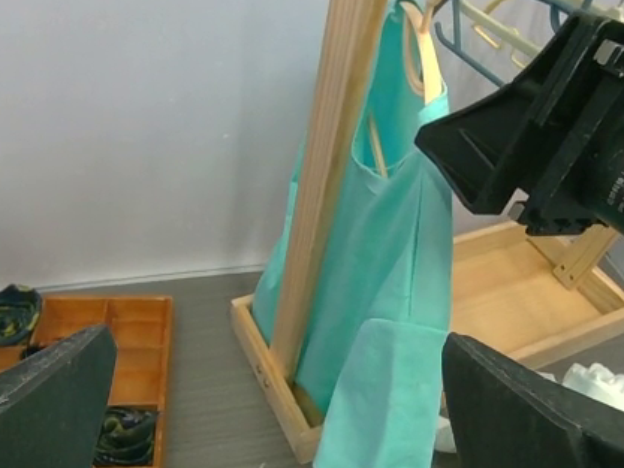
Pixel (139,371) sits 75.3 cm from the camera.
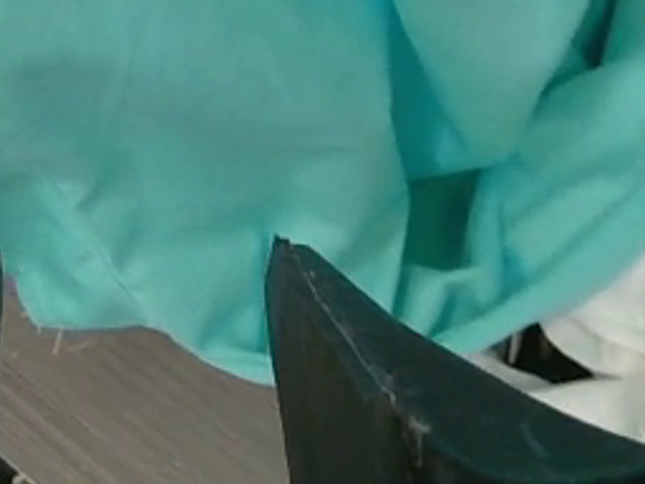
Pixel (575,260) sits 33.1 cm from the camera.
